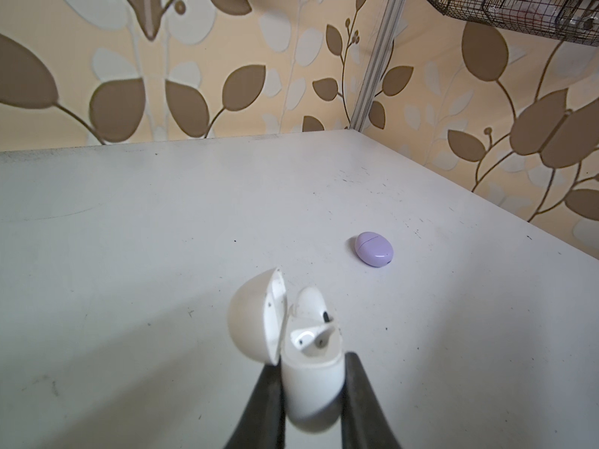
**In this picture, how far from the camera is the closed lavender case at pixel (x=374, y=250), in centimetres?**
30 centimetres

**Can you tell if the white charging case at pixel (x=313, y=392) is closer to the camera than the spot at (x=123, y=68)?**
yes

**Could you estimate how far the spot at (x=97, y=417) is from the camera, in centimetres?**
15 centimetres

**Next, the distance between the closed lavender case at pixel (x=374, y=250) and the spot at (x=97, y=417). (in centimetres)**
27 centimetres

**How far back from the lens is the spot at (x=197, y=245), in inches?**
11 inches

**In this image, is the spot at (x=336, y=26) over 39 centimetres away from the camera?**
yes

